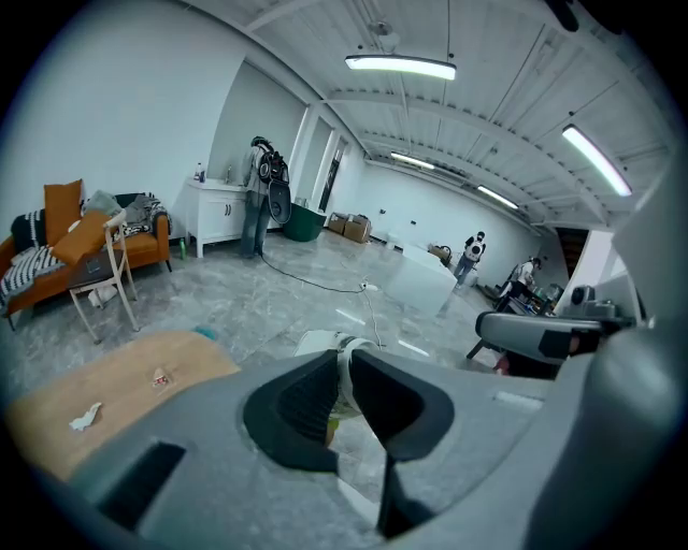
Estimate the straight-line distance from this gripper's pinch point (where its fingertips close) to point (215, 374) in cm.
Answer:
47.5

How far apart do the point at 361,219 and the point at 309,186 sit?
5.286 ft

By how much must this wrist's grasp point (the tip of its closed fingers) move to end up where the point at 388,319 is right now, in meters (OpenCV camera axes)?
(0.463, 0.474, 1.501)

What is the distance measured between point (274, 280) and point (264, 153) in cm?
135.8

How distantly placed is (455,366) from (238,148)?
11.629ft

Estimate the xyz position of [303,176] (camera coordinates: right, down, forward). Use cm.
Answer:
(-85.3, -200.0, 319.9)

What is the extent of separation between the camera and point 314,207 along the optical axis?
3.89 m

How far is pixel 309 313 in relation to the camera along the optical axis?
134.5 centimetres

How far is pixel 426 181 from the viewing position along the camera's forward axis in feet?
14.81

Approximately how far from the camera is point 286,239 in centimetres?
284.2

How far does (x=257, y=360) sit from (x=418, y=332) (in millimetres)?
1481

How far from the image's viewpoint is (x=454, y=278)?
1723 millimetres

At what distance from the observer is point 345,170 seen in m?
4.31

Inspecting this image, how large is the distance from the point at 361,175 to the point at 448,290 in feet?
16.59

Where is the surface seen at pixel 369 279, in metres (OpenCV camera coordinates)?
(0.382, 0.161, 2.356)

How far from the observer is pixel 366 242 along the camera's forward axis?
15.660 feet

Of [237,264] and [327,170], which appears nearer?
[237,264]

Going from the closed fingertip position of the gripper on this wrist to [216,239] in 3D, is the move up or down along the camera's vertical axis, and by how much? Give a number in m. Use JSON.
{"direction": "up", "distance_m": 0.397}

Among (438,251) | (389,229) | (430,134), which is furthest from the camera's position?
(389,229)

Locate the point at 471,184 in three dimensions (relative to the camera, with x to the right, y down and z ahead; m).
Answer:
(3.640, -2.409, 3.599)

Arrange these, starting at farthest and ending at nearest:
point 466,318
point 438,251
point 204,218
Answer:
1. point 438,251
2. point 466,318
3. point 204,218

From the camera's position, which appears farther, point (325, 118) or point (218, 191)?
point (325, 118)

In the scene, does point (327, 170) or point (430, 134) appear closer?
point (430, 134)

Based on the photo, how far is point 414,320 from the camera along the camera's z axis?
5.660ft

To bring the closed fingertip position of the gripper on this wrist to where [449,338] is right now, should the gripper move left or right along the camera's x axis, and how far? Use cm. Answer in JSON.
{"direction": "right", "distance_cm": 120.3}

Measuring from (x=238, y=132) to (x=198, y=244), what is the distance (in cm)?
155.0

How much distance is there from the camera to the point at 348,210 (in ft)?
17.64
